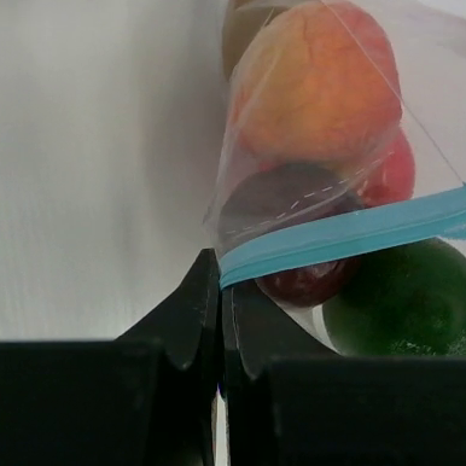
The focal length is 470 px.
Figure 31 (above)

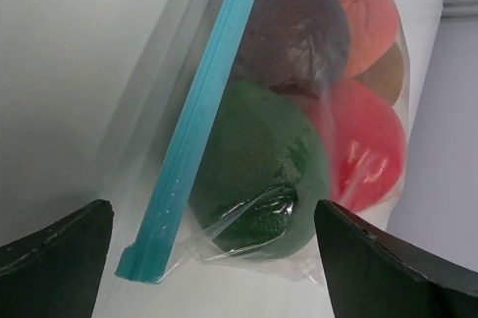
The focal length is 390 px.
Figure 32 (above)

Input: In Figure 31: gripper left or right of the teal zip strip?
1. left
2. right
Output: 1
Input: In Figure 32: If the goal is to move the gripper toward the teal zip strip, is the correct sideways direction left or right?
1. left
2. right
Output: 1
